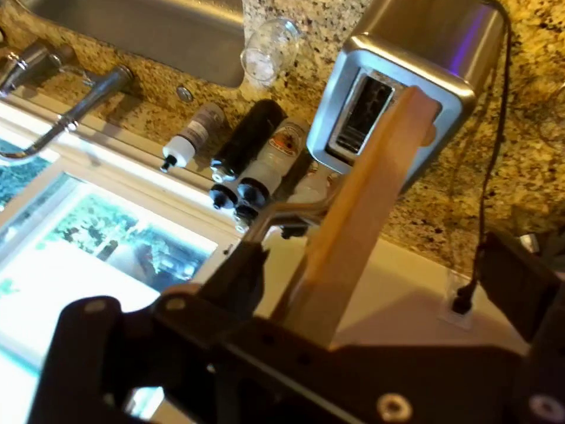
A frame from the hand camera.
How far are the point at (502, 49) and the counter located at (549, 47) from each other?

Around 61 mm

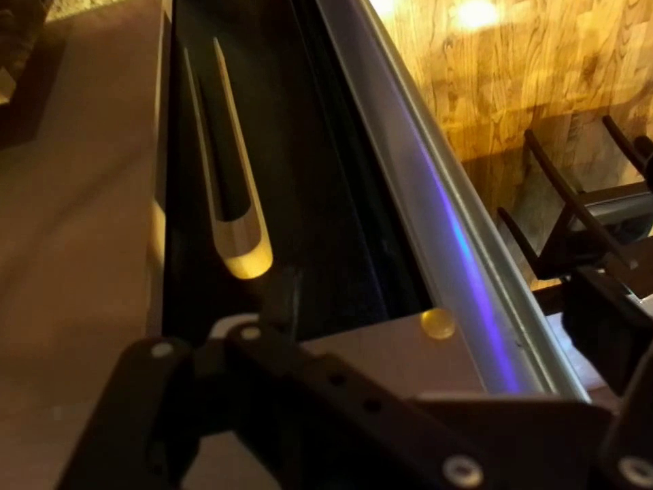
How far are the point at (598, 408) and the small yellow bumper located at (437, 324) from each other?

Around 80 mm

